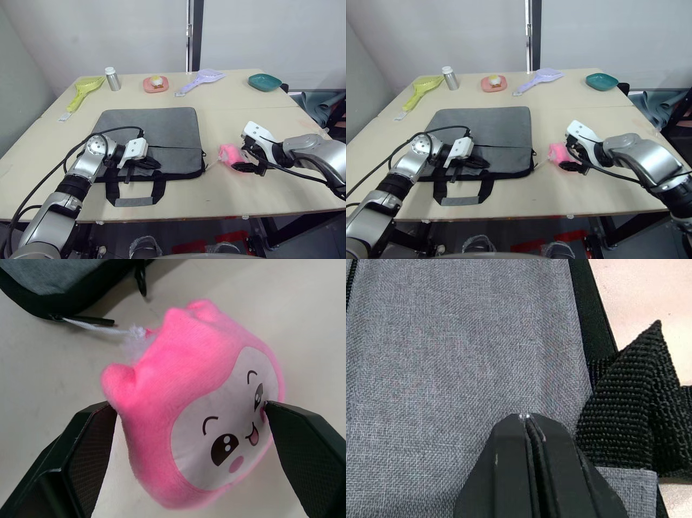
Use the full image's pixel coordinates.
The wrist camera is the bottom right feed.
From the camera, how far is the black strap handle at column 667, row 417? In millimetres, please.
95 millimetres
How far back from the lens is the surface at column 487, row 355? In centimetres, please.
11.1 centimetres
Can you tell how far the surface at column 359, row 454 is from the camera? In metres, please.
0.085 metres
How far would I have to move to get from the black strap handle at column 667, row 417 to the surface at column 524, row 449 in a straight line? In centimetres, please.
4.4 centimetres
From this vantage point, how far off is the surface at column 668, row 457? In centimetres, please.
9.4 centimetres
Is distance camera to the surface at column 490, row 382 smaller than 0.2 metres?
yes
